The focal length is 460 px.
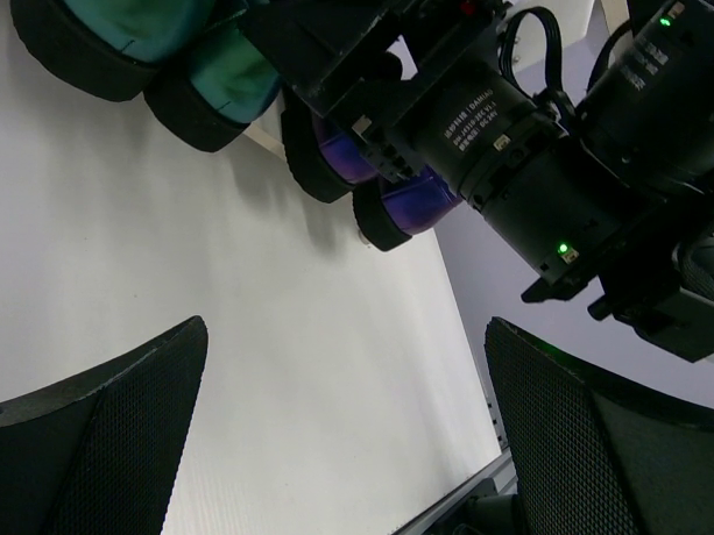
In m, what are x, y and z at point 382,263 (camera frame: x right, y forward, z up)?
(0.036, 0.643, 0.006)

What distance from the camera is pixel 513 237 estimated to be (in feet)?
0.719

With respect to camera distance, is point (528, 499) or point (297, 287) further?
point (297, 287)

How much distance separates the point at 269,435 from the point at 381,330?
239mm

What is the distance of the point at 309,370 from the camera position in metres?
0.431

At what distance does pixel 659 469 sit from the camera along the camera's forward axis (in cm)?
6.7

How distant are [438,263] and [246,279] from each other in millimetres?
492

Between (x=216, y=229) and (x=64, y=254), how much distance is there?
0.434 ft

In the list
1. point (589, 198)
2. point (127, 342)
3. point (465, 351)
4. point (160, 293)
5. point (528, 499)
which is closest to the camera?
point (528, 499)

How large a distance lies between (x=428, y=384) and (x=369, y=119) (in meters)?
0.476

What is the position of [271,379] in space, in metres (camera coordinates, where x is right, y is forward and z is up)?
(-0.072, 0.387, -0.096)

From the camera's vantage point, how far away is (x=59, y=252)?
0.278m

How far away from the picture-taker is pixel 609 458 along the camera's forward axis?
8.0 cm

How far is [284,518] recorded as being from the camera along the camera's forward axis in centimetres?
34.5

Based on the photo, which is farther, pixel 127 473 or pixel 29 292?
pixel 29 292

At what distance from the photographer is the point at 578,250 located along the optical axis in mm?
200

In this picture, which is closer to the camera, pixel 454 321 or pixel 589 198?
pixel 589 198

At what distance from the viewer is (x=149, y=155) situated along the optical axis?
364 mm

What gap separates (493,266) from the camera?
91.3 centimetres

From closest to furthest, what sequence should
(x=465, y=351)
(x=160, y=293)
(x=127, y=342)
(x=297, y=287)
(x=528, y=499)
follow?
(x=528, y=499) < (x=127, y=342) < (x=160, y=293) < (x=297, y=287) < (x=465, y=351)

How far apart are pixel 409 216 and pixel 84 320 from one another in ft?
1.012

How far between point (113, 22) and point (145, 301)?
0.563 ft

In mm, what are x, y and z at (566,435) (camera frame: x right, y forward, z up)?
(44, 95, -35)
